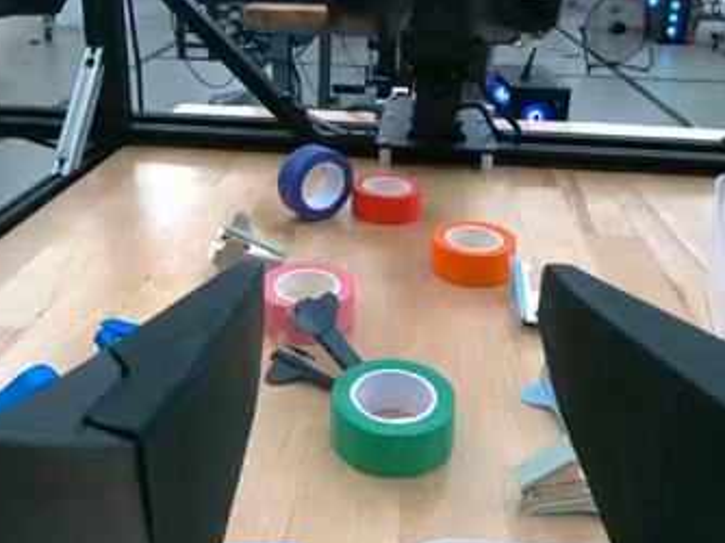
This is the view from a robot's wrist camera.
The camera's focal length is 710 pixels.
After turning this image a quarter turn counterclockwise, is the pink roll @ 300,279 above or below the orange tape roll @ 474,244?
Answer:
Below.
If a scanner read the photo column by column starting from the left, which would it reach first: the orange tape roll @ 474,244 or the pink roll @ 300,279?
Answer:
The pink roll.
